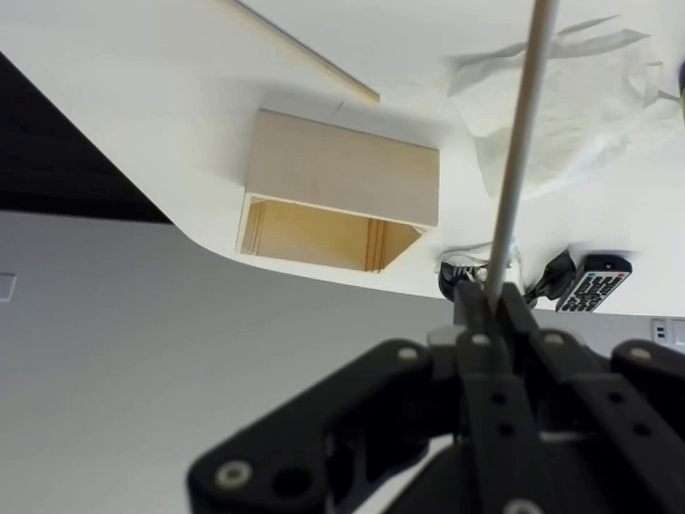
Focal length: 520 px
Prompt: between the spot at pixel 264,256 and the spot at pixel 298,373 which is further from camera
[A] the spot at pixel 298,373
[B] the spot at pixel 264,256
Response: A

Prompt: I need to know which is nearer the camera, the spot at pixel 361,223 or the spot at pixel 469,157.
[A] the spot at pixel 469,157
[B] the spot at pixel 361,223
Response: A

Prompt: Estimate depth: the spot at pixel 676,253.
[A] 16 cm
[B] 30 cm
[C] 55 cm
[D] 100 cm
Response: C

Prompt: What is the distance between the camera and the spot at pixel 293,290?
[A] 166 cm
[B] 280 cm
[C] 472 cm
[D] 794 cm
Response: B

Prompt: please estimate depth for the spot at pixel 220,287
[A] 400 cm
[B] 281 cm
Response: B

Prompt: How far is it from the spot at pixel 293,290 over to the spot at pixel 298,373?
[A] 43 cm
[B] 29 cm
[C] 64 cm
[D] 96 cm
Response: A

Prompt: What's the length of the vector from the spot at pixel 361,223 to the spot at pixel 469,157?
[A] 13 cm
[B] 22 cm
Response: A

